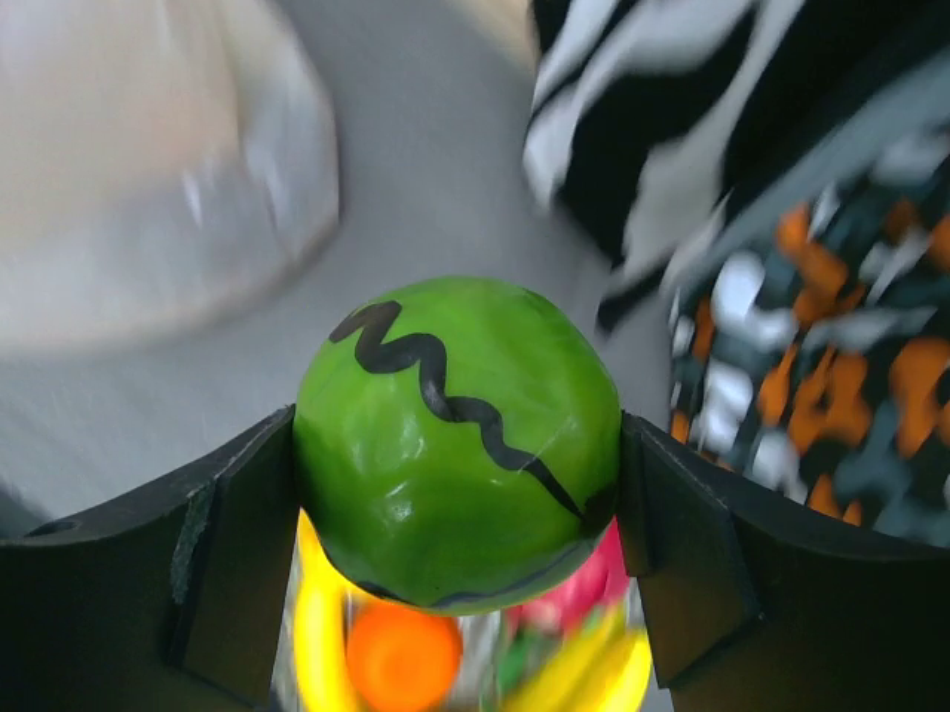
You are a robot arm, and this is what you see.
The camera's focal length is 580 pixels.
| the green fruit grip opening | 3 inches |
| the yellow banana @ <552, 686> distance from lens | 15 inches |
